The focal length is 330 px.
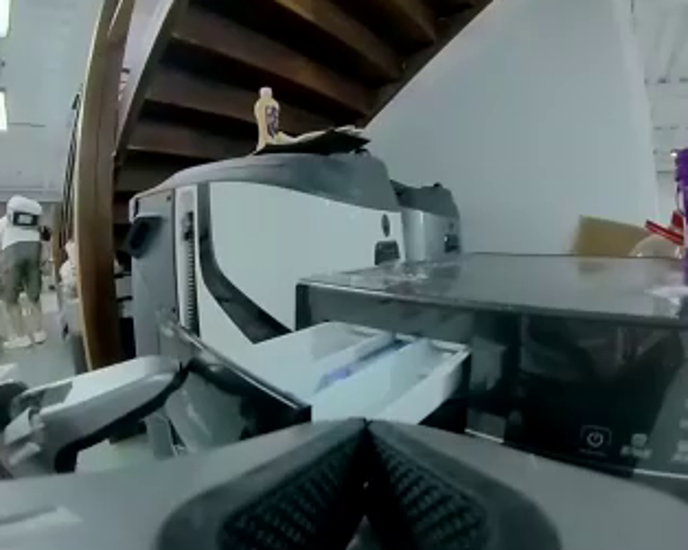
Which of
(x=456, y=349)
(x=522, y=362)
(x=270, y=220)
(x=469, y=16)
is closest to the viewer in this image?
(x=522, y=362)

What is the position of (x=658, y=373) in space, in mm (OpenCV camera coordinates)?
(172, 58, 134)

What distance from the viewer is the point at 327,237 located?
61.0 cm

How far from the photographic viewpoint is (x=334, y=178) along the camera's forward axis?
2.010 feet

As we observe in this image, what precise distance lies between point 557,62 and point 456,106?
54.3 cm

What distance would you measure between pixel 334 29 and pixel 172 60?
2.241 ft

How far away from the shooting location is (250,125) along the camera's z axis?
5.104 ft

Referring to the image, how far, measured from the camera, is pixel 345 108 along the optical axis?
66.99 inches

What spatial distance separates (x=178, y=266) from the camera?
2.236 feet

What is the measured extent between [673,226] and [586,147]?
871 millimetres

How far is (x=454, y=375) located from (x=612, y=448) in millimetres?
112

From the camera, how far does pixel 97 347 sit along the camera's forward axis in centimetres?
126.7

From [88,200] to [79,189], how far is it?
2.31 inches

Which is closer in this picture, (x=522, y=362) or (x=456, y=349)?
(x=522, y=362)

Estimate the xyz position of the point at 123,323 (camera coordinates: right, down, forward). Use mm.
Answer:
(-1006, 227, 1372)

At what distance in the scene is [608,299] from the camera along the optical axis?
19.1cm

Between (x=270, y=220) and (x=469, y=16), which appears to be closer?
(x=270, y=220)

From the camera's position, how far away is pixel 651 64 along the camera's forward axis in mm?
1974

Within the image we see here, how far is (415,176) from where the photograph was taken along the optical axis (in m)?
1.713

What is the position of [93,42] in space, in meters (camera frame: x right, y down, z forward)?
(-1.122, -0.991, 1.069)

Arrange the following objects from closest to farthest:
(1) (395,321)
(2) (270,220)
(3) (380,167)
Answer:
(1) (395,321) → (2) (270,220) → (3) (380,167)

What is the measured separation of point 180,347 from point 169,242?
0.591m

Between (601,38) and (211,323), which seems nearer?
(211,323)
